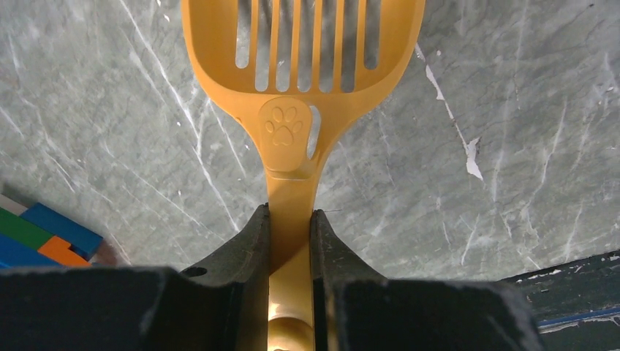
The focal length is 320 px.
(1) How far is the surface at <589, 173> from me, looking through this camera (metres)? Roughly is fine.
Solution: 0.20 metres.
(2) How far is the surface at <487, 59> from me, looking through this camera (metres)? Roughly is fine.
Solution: 0.17 metres.
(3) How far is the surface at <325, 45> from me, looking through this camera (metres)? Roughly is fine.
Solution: 0.18 metres.
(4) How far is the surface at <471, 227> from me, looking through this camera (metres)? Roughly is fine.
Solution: 0.23 metres.
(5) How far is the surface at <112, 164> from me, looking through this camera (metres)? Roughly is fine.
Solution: 0.25 metres.
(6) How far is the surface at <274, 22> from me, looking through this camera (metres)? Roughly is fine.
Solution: 0.16 metres.
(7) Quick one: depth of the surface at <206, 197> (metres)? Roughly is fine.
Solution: 0.25 metres.
